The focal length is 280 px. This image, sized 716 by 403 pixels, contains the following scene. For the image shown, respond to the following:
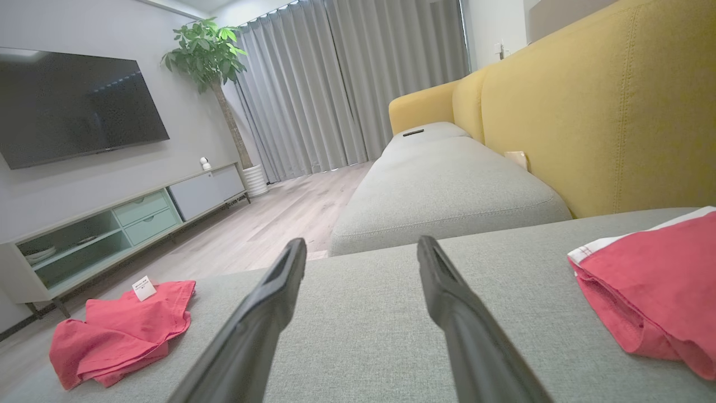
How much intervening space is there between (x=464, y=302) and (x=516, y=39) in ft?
6.896

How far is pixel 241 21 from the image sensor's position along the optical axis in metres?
3.444

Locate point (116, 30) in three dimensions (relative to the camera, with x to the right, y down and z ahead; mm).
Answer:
(-2133, -1711, 2305)

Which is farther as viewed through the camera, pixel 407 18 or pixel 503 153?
pixel 407 18

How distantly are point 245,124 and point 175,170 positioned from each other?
147.8 cm

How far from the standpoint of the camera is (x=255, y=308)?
75mm

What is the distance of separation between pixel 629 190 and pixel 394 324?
50.4 centimetres

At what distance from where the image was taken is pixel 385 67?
3.383 m

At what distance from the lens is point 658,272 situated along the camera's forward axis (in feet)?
0.694

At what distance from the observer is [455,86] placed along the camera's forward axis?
2475 mm

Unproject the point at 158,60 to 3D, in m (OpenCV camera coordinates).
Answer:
(-2.006, -1.643, 2.689)

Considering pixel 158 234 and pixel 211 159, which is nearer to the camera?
pixel 158 234

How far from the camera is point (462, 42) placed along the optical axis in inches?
123.30

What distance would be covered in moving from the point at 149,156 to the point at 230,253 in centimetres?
154.1

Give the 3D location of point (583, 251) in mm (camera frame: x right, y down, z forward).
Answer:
(227, 27, 273)

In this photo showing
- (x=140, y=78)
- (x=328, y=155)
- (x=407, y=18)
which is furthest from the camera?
(x=328, y=155)

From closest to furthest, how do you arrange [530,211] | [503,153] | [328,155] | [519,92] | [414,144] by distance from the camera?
[530,211] → [519,92] → [503,153] → [414,144] → [328,155]

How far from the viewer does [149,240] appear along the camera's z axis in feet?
6.629

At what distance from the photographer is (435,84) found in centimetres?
335.3

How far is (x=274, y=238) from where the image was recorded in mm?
1860

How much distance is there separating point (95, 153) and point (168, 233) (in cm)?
77.0

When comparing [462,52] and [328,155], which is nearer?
[462,52]

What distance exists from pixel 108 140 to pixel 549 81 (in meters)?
2.821
